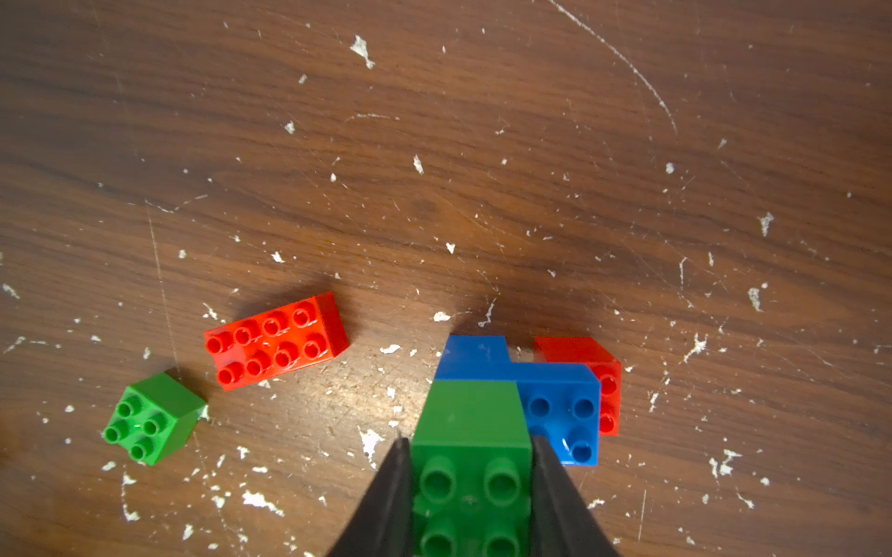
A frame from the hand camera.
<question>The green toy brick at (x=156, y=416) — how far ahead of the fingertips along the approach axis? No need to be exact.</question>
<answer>6 cm</answer>
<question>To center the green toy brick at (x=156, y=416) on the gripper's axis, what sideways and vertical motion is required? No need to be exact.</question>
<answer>left by 16 cm, down by 5 cm</answer>
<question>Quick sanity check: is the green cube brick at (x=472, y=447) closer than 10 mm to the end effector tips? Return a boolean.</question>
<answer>false</answer>
